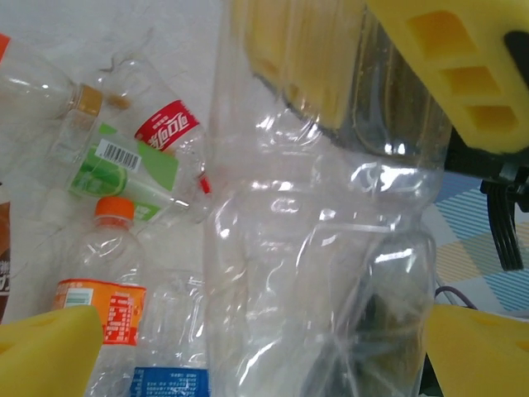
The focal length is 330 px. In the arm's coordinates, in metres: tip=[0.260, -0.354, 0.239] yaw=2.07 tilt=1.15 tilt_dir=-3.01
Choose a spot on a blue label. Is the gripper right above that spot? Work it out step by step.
Blue label: pixel (153, 380)
Going straight down, the gripper lands at: (76, 372)
Error right in the image ~ 0.039 m
Error up in the image ~ -0.006 m
Image right, in the arm's axes = (cos(yaw), sin(yaw)) = (cos(2.07), sin(2.07)) = (-0.479, 0.878)
Image up, in the arm's axes = (-sin(yaw), cos(yaw)) = (-0.878, -0.479)
Move = error right * image right + error up * image up = 0.039 * (-0.479, 0.878) + (-0.006) * (-0.878, -0.479) = (-0.013, 0.037) m
Goal = tip + move = (0.260, -0.354) + (-0.013, 0.037) = (0.247, -0.317) m
Length of the move = sqrt((-0.013)**2 + 0.037**2) = 0.039 m
Lined up (within 0.02 m)? 0.039 >= 0.02, so no
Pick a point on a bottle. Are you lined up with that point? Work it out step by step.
Bottle: pixel (103, 269)
Going straight down, the gripper lands at: (76, 372)
Error right in the image ~ -0.010 m (measured in the arm's xy plane; from this camera angle, the point appears right of the landing spot)
Error up in the image ~ 0.063 m
Image right, in the arm's axes = (cos(yaw), sin(yaw)) = (cos(2.07), sin(2.07)) = (-0.479, 0.878)
Image up, in the arm's axes = (-sin(yaw), cos(yaw)) = (-0.878, -0.479)
Move = error right * image right + error up * image up = -0.010 * (-0.479, 0.878) + 0.063 * (-0.878, -0.479) = (-0.051, -0.039) m
Goal = tip + move = (0.260, -0.354) + (-0.051, -0.039) = (0.209, -0.393) m
Length of the move = sqrt((-0.051)**2 + (-0.039)**2) = 0.064 m
Lined up (within 0.02 m)? 0.064 >= 0.02, so no
